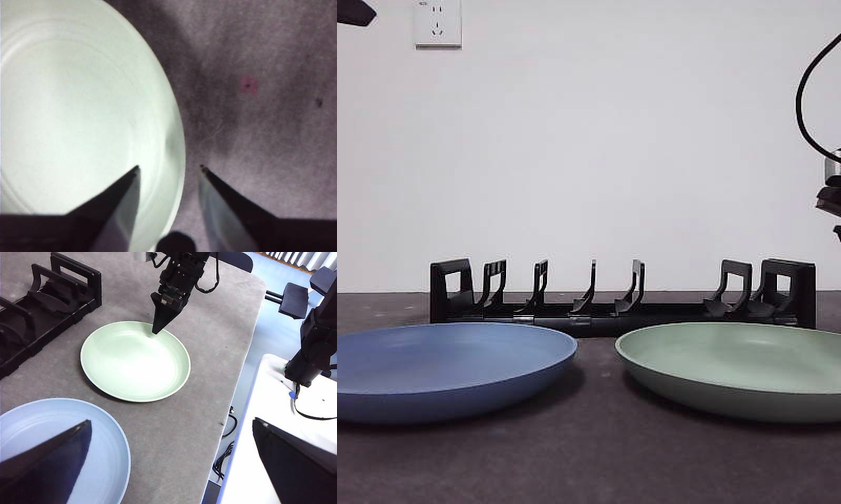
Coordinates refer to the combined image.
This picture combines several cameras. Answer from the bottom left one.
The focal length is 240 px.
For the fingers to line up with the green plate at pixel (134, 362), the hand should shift 7.5 centimetres left.
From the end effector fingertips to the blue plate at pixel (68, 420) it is 28.0 centimetres.
